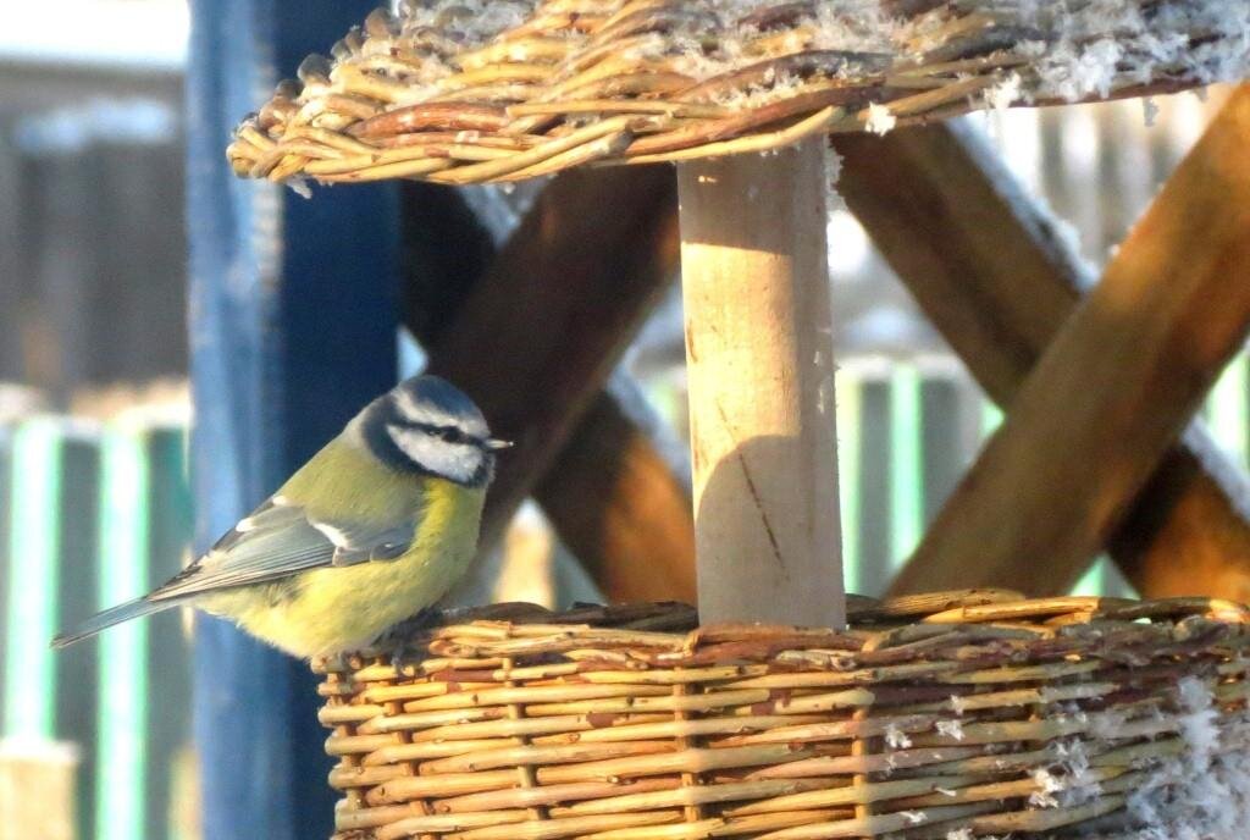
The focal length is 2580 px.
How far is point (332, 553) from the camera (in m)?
0.62
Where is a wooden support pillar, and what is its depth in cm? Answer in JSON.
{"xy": [761, 385], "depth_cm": 53.2}
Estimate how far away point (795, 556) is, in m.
0.54
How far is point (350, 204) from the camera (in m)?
0.65
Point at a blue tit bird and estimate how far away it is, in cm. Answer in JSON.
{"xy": [349, 530], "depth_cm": 62.3}
